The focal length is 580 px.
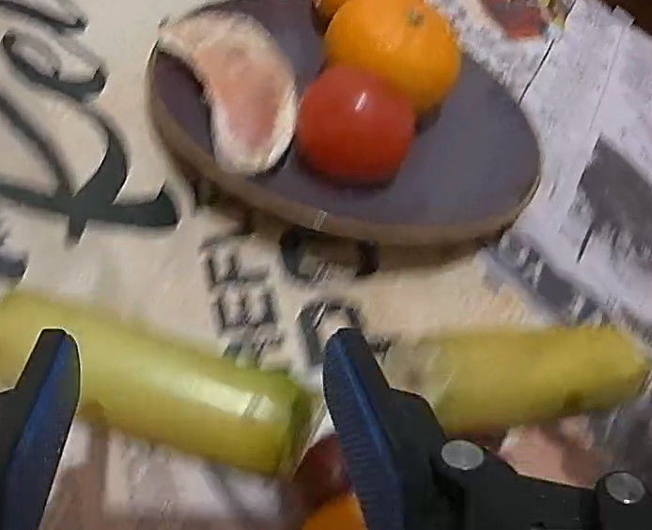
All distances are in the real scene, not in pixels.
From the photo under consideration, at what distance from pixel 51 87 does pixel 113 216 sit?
8.5 cm

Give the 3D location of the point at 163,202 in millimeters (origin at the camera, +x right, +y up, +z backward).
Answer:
(-65, 25, -224)

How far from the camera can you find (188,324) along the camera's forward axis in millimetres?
201

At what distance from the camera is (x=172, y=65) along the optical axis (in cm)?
24.1

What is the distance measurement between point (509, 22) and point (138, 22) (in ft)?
0.801

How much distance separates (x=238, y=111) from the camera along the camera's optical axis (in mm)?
222

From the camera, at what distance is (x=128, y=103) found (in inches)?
9.73

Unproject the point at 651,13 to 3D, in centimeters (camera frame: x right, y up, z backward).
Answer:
(121.9, 82.4, -169.4)

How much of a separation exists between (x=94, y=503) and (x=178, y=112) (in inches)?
5.97

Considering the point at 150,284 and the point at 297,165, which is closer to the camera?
the point at 150,284

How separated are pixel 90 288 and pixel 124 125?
82mm

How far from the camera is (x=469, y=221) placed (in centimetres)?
22.8

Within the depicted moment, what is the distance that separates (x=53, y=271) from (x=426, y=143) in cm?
17.8

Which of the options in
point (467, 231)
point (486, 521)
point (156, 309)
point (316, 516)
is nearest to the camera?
point (486, 521)

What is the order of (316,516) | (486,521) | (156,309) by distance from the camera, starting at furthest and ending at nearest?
(156,309) → (316,516) → (486,521)

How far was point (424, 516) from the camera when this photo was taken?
0.075 metres

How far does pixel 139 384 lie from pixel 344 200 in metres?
0.105

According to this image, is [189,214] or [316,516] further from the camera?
[189,214]

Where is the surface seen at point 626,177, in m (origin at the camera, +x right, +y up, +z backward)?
(0.179, 0.045, -0.306)

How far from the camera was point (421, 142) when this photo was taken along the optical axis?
0.271 meters

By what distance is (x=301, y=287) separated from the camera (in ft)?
0.724

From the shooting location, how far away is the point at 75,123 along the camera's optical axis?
23.4 centimetres

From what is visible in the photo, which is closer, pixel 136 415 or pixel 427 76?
pixel 136 415
